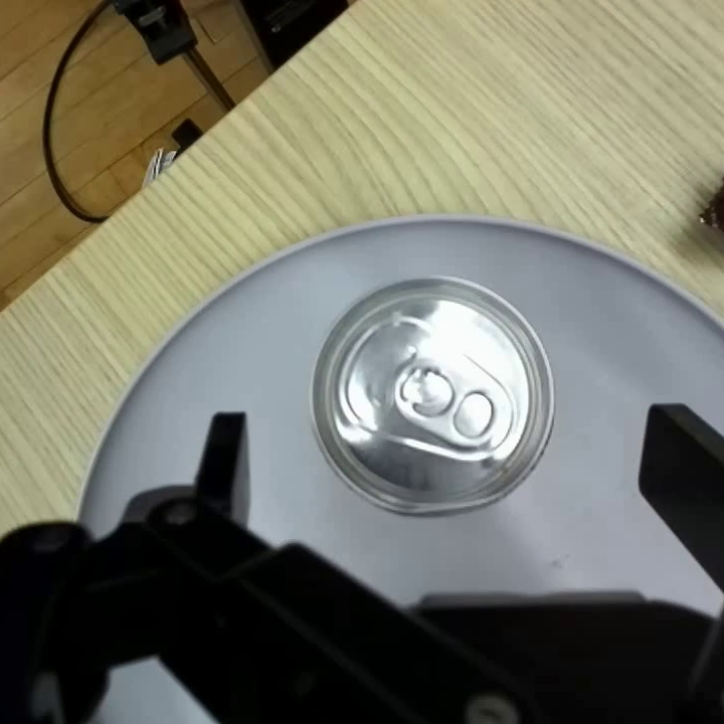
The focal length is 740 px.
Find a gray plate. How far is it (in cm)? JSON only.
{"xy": [571, 536], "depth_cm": 25.5}
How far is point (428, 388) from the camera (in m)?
0.268
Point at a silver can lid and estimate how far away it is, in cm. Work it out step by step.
Position in the image: (433, 373)
Opposite edges: (312, 395), (552, 395)
Size in the image = 552 - 312 = 240 px
Actual size: about 8.6 cm
Depth = focal length * actual size / size in the image = 740 * 8.6 / 240 = 26.5 cm
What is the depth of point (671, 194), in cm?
26.5
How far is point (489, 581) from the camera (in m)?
0.258
